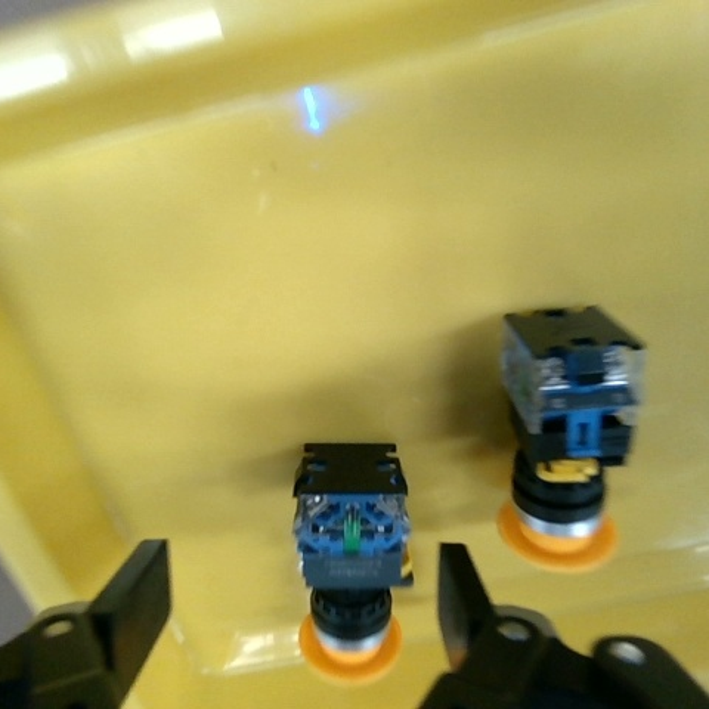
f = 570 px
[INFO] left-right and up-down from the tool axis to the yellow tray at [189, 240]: left 4 cm, up 9 cm
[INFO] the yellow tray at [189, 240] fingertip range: 10 cm
